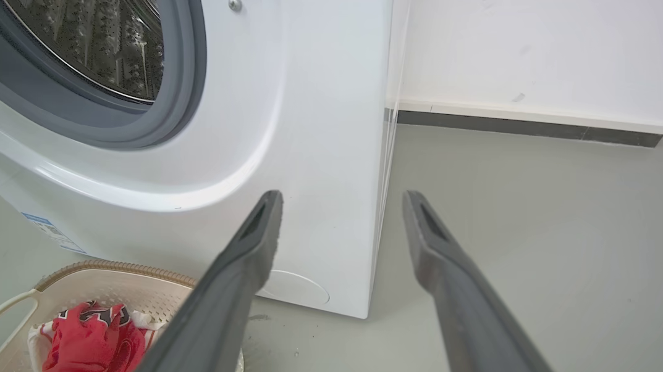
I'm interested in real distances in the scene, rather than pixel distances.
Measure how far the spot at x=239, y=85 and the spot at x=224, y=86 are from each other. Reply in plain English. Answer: Between the spot at x=239, y=85 and the spot at x=224, y=86, the distance is 1.4 centimetres.
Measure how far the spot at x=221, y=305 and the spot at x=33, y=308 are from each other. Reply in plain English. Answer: Between the spot at x=221, y=305 and the spot at x=33, y=308, the distance is 52.5 centimetres.
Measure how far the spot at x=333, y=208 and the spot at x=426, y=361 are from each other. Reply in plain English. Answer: Between the spot at x=333, y=208 and the spot at x=426, y=361, the distance is 32.4 centimetres.
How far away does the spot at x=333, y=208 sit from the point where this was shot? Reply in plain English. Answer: The spot at x=333, y=208 has a depth from the camera of 29.5 centimetres.
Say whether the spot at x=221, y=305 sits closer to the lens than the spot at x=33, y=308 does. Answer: Yes.
